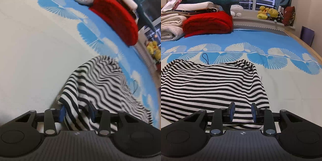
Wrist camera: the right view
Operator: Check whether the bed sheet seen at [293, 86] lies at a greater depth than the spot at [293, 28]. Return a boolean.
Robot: False
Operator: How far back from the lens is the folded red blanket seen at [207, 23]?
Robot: 77.8 cm.
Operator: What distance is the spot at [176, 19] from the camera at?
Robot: 72.3 cm.
